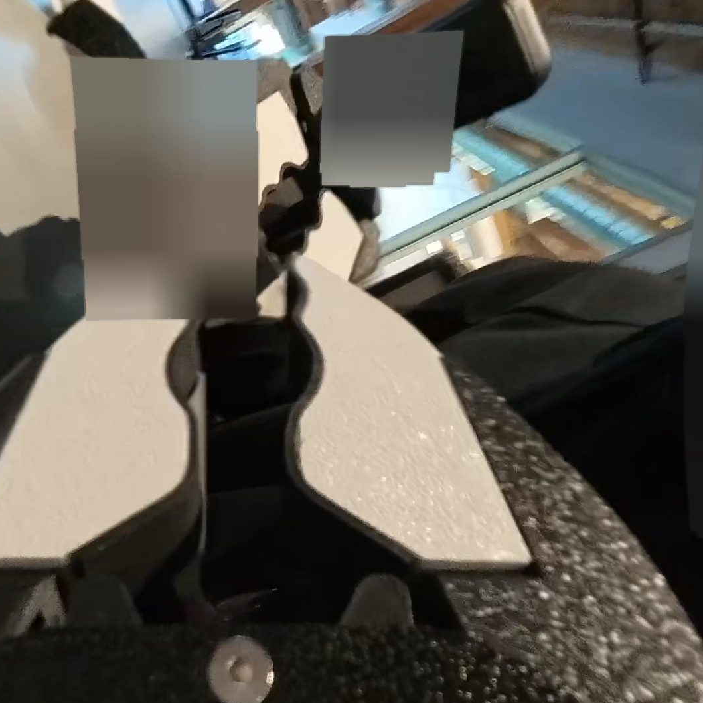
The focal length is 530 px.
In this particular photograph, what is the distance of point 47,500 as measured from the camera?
0.209 ft

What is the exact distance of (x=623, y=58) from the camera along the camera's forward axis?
3.81 m

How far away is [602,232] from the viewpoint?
3.56m

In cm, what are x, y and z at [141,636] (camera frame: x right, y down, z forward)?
(-2.1, 2.7, 5.1)

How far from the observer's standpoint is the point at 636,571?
0.07 metres

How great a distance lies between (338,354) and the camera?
0.10 meters

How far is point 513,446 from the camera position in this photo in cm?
8.5

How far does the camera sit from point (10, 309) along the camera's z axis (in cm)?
18.2

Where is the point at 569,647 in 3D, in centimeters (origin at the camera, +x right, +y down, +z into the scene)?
(2.1, 3.0, 6.3)

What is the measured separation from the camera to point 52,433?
7.2 centimetres

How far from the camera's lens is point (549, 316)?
0.40 meters

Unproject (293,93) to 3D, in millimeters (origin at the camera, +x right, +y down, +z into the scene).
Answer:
(-25, -105, 208)
